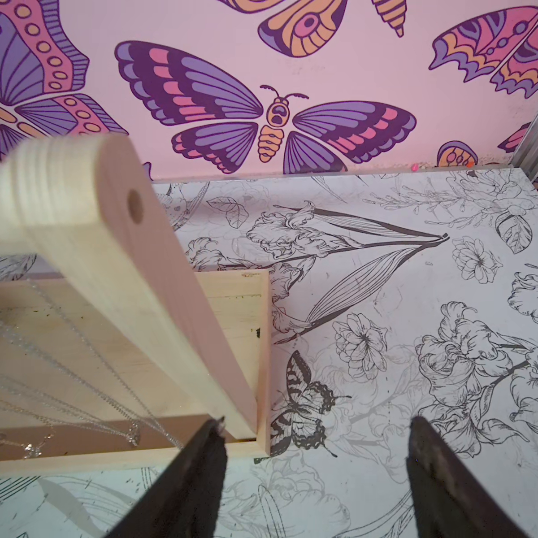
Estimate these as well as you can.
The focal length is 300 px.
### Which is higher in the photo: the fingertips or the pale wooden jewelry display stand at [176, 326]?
the pale wooden jewelry display stand at [176, 326]

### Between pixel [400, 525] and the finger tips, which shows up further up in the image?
the finger tips

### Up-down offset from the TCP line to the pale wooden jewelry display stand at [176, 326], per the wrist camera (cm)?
3.5 cm up

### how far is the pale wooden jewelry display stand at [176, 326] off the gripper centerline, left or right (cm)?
4.0 cm to the left

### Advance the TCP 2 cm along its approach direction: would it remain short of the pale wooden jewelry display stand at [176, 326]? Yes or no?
no

